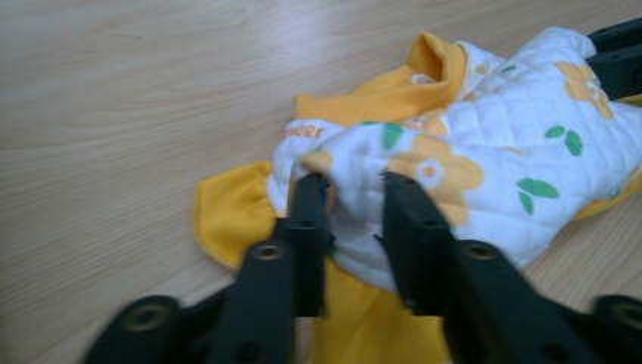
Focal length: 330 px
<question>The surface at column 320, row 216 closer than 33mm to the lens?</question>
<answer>no</answer>
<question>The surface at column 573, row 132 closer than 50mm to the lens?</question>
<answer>no</answer>
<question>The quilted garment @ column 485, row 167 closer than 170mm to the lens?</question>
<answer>yes</answer>
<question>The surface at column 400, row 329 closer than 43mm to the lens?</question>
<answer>no</answer>
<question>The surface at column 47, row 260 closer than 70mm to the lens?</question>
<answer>no</answer>
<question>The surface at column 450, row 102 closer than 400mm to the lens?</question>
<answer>yes</answer>
